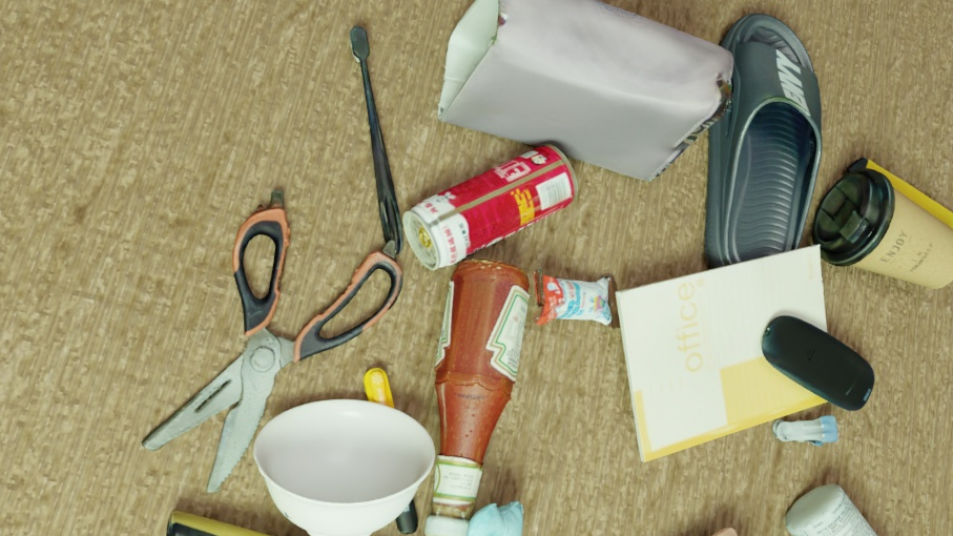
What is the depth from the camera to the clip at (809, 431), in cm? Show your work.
Edge pixels: (774, 435), (838, 428)
Real size across the line of sight ~ 5.7 cm
Apparent size = sqrt((838 - 774)**2 + (435 - 428)**2) = 64 px
Focal length ~ 960 px
Depth = focal length * real size / apparent size = 960 * 5.7 / 64 = 85.5 cm
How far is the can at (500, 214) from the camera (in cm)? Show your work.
Edge pixels: (408, 245), (571, 163)
Real size across the line of sight ~ 14.2 cm
Apparent size = sqrt((571 - 408)**2 + (245 - 163)**2) = 182 px
Depth = focal length * real size / apparent size = 960 * 14.2 / 182 = 74.9 cm
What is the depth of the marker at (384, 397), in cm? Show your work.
Edge pixels: (372, 367), (412, 533)
Real size across the line of sight ~ 12.5 cm
Apparent size = sqrt((412 - 372)**2 + (533 - 367)**2) = 171 px
Depth = focal length * real size / apparent size = 960 * 12.5 / 171 = 70.2 cm
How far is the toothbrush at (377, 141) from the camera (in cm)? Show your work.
Edge pixels: (359, 24), (396, 258)
Real size across the line of sight ~ 18.3 cm
Apparent size = sqrt((396 - 359)**2 + (258 - 24)**2) = 237 px
Depth = focal length * real size / apparent size = 960 * 18.3 / 237 = 74.1 cm
